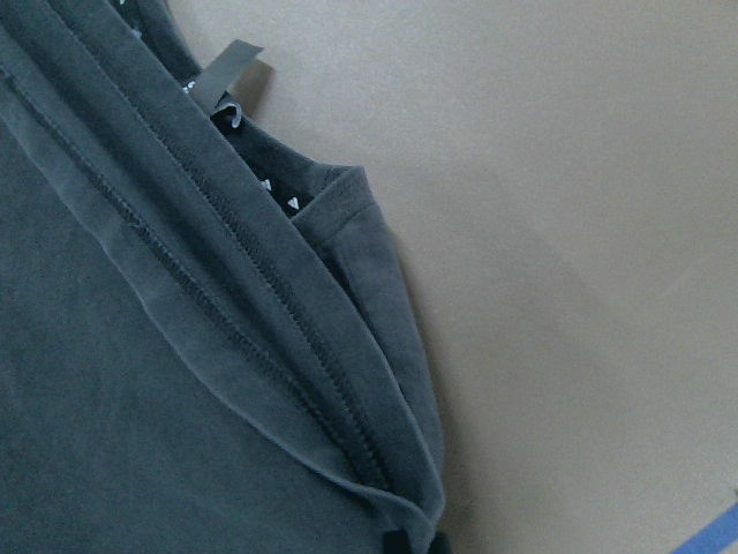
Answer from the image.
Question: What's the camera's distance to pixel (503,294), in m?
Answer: 0.217 m

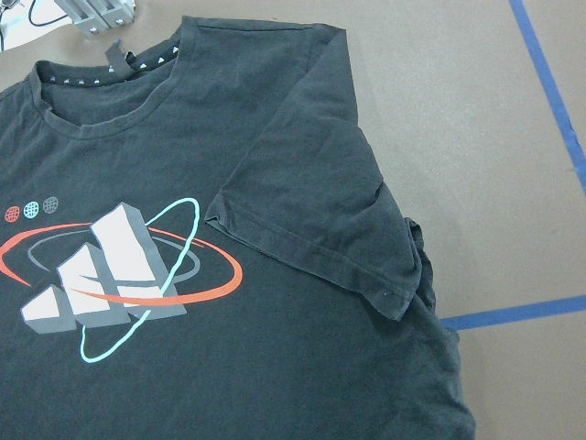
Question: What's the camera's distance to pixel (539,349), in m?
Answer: 0.287 m

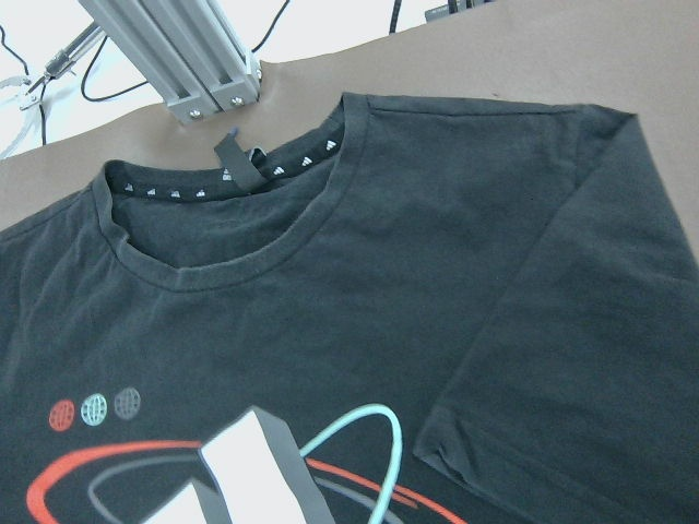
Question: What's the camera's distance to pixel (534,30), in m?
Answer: 0.331 m

